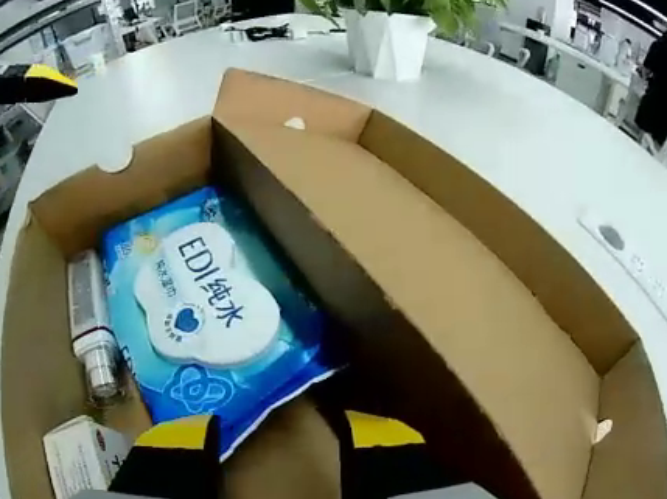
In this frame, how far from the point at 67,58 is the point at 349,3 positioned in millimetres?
2043

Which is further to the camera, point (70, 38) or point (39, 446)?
point (70, 38)

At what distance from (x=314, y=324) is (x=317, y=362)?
0.071 feet

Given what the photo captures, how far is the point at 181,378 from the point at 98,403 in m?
0.065

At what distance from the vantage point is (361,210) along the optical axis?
16.2 centimetres

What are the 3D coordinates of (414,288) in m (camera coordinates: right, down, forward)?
(0.030, 0.014, 0.119)

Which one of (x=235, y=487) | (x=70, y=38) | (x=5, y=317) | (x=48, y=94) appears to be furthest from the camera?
(x=70, y=38)

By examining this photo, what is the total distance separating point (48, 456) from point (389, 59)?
0.632m

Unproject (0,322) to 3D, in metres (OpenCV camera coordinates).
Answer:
(-0.307, 0.063, 0.180)

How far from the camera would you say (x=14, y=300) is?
105 millimetres

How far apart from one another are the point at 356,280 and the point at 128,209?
0.615ft

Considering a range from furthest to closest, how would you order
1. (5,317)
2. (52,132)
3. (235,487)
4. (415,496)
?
(52,132)
(235,487)
(5,317)
(415,496)

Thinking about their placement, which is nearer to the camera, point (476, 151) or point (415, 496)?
point (415, 496)

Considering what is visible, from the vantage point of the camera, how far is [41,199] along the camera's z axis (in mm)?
158

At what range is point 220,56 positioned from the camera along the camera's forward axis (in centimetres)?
71.2

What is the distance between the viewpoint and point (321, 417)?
16.0 cm

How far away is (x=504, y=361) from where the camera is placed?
0.353 ft

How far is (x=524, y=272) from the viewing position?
0.206 metres

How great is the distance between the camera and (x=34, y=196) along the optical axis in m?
0.315

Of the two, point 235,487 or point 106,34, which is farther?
point 106,34

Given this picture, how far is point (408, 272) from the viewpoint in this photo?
128 millimetres

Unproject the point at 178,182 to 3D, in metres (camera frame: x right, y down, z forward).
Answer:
(-0.115, -0.053, 0.224)

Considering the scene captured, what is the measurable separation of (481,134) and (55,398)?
19.64 inches
